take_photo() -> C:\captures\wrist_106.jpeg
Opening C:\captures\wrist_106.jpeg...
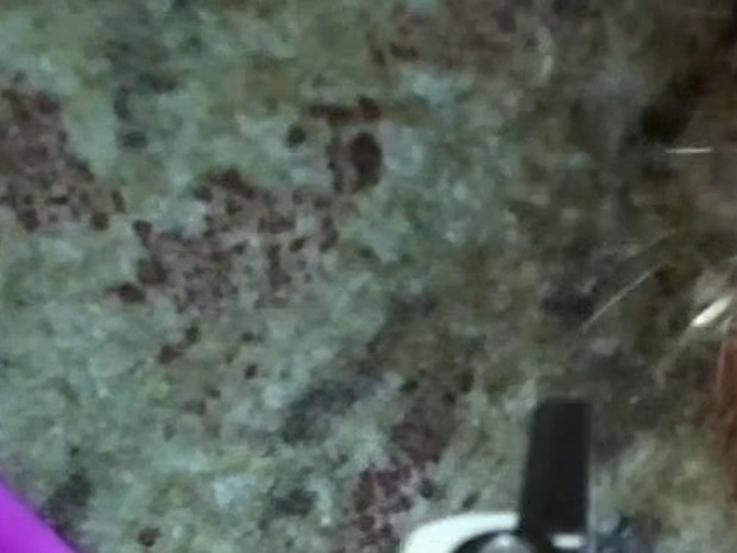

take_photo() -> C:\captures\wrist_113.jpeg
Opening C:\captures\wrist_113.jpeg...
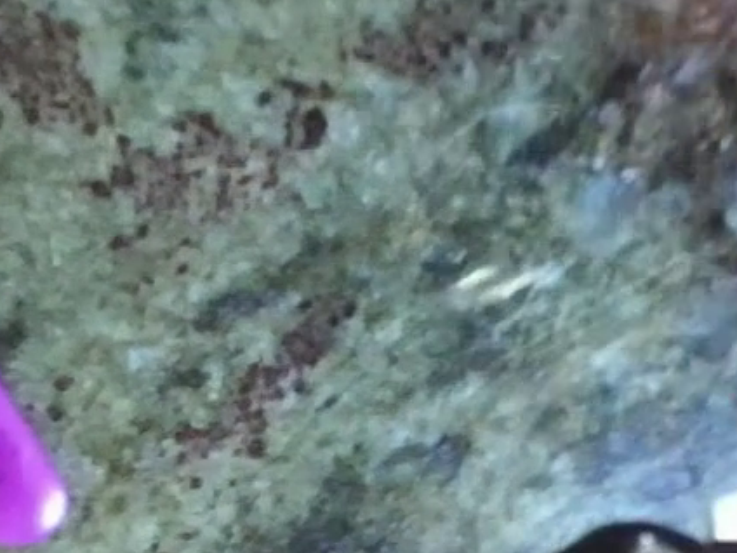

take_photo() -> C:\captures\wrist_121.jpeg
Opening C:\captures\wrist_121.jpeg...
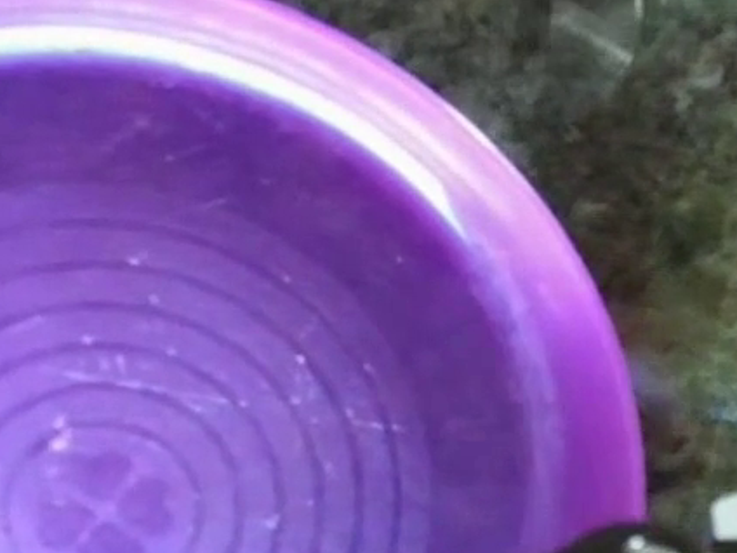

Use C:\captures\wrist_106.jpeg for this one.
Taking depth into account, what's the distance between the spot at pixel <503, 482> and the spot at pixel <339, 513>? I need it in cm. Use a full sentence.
distance from the spot at pixel <503, 482> to the spot at pixel <339, 513> is roughly 2.8 cm
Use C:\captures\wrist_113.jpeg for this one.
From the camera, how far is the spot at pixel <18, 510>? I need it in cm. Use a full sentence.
The spot at pixel <18, 510> is at a depth of 28.3 cm.
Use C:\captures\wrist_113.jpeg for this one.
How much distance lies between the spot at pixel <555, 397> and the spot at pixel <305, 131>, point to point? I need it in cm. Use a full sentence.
The spot at pixel <555, 397> and the spot at pixel <305, 131> sit about 7.9 cm from each other.
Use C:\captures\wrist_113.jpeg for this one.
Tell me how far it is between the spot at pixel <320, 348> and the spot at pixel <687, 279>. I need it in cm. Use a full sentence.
The spot at pixel <320, 348> and the spot at pixel <687, 279> sit about 8.0 cm from each other.
